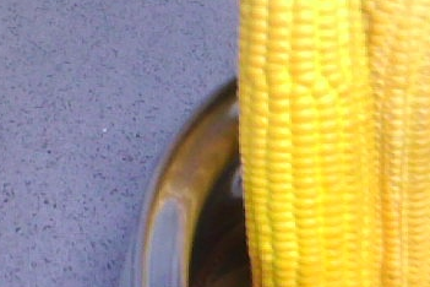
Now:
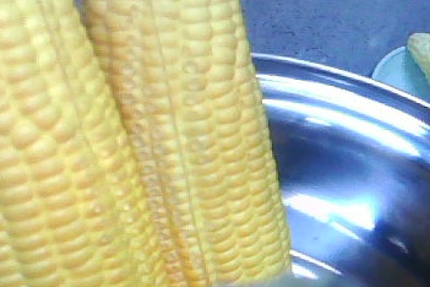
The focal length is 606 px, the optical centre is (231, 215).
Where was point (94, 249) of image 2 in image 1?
[342, 177]
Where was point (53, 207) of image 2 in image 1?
[325, 142]
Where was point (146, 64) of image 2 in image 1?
[395, 50]
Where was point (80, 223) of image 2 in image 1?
[338, 157]
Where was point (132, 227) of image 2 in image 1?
[366, 168]
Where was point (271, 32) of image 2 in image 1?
out of view
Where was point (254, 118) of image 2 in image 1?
out of view
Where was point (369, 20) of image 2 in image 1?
out of view
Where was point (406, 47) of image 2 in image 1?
out of view
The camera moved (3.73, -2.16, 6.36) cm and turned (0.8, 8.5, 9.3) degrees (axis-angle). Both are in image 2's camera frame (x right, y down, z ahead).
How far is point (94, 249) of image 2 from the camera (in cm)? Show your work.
In image 1: (342, 177)
Lens distortion: small
Corrected for the turn = (342, 177) rotated by (-0.8, -8.5, -9.3) degrees = (244, 176)
Parallax in x = 244 - 94 = 150 px
Pixels from centre = 244 - 231 = 13 px
Depth = (focal length * move right - pixels from centre * move ahead) / parallax = (606 * 3.73 - 13 * 6.36) / 150 = (2260.38 - 82.68) / 150 = 2177.7 / 150 = 14.5 cm
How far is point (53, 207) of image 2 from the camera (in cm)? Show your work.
In image 1: (325, 142)
Lens distortion: small
Corrected for the turn = (325, 142) rotated by (-0.8, -8.5, -9.3) degrees = (223, 144)
Parallax in x = 223 - 53 = 170 px
Pixels from centre = 223 - 231 = -8 px
Depth = (focal length * move right - pixels from centre * move ahead) / parallax = (606 * 3.73 - (-8) * 6.36) / 170 = (2260.38 - (-50.88)) / 170 = 2311.26 / 170 = 13.6 cm
